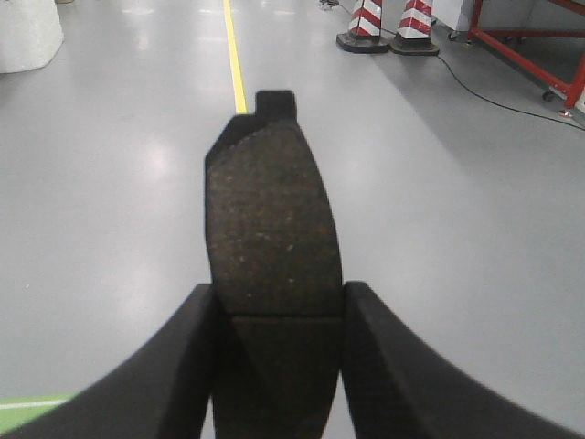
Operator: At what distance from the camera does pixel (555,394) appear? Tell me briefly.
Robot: Pixel (555,394) appears at a camera distance of 1.18 m.
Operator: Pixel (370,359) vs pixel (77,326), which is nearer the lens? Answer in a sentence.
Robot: Between pixel (77,326) and pixel (370,359), the nearer to the camera turns out to be pixel (370,359).
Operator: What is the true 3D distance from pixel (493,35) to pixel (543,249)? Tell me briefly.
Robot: Going straight from pixel (493,35) to pixel (543,249) covers 2.59 m.
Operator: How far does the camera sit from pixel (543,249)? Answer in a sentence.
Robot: As far as I can tell, pixel (543,249) is 1.66 m from the camera.
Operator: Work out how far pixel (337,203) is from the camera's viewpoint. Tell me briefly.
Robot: The depth of pixel (337,203) is 1.82 m.
